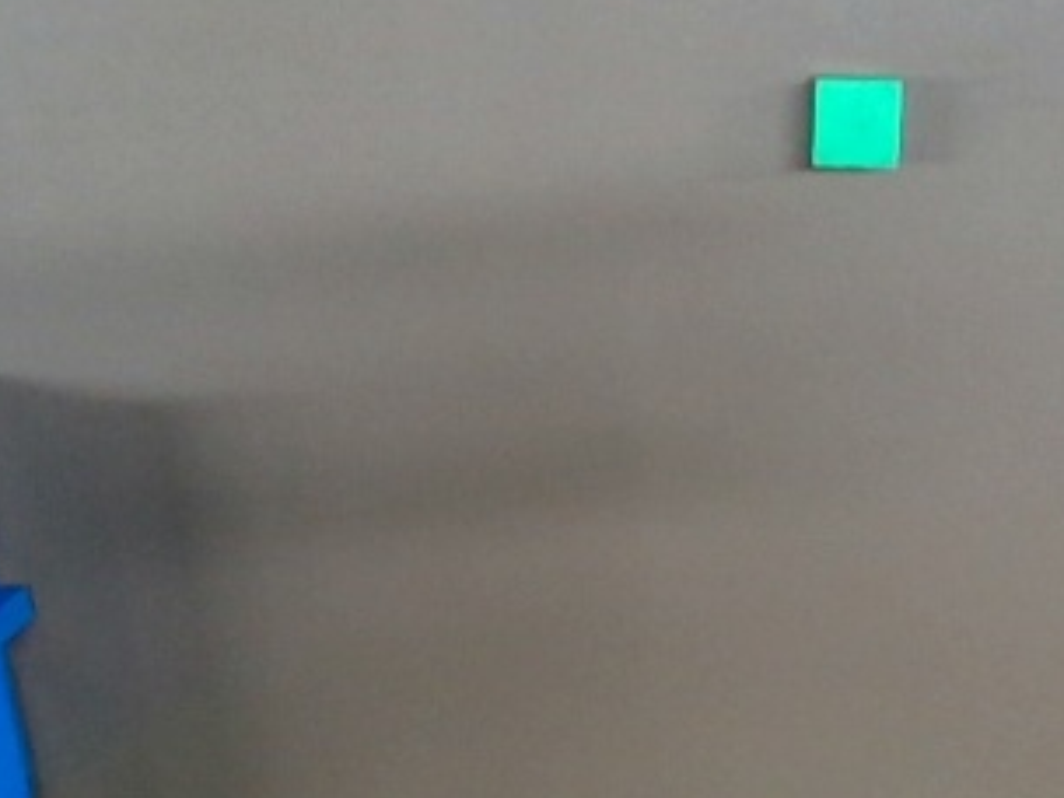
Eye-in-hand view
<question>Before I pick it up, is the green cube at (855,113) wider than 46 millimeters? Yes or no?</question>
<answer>No</answer>
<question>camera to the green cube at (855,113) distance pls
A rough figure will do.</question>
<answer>55 centimeters</answer>
